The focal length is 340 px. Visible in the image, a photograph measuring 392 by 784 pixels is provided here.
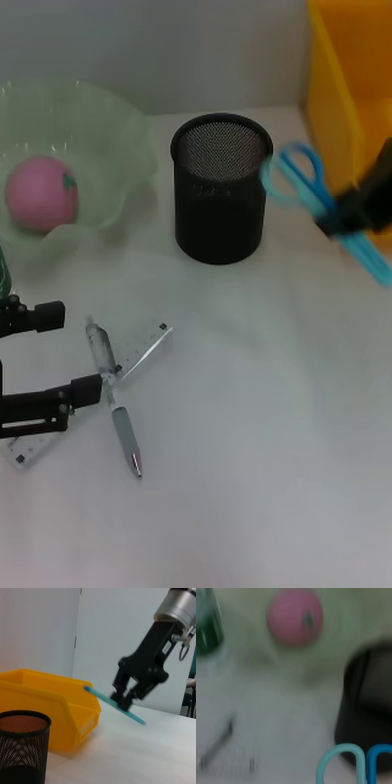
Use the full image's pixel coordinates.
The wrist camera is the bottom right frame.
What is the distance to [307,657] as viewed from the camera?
408mm

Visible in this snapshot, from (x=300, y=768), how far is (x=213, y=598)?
0.634 ft

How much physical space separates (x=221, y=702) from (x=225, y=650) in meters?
0.065

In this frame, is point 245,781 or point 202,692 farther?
point 202,692

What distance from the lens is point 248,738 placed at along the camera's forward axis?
36.4 cm

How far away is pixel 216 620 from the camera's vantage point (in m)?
0.354

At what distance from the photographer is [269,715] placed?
0.378 m

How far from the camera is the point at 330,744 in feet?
1.181

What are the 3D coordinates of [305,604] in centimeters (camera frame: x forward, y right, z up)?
(38.0, 1.2, 9.1)

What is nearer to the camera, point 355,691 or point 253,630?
point 355,691

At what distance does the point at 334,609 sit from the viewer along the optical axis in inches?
17.61

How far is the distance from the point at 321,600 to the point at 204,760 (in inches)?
10.03

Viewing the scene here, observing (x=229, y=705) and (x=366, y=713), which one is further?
(x=229, y=705)

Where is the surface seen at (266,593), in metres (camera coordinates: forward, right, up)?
(0.450, -0.037, 0.121)

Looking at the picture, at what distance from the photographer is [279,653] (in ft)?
1.349

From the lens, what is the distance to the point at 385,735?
0.260 meters

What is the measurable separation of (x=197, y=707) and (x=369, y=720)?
20.7cm
